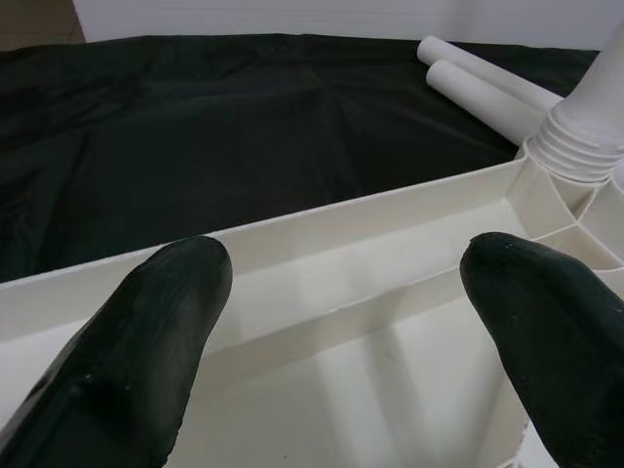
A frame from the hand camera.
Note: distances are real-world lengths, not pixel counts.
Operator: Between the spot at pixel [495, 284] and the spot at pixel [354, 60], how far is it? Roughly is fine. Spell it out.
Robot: thirty-six centimetres
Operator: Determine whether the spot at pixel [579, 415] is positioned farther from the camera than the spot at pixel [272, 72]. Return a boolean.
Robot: false
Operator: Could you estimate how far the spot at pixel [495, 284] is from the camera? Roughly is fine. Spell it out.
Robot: nine centimetres
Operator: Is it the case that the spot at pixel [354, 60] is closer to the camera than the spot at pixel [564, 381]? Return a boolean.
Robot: false
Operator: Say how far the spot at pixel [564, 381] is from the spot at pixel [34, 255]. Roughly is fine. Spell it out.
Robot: twenty-four centimetres
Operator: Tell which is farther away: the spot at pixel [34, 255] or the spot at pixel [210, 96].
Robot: the spot at pixel [210, 96]
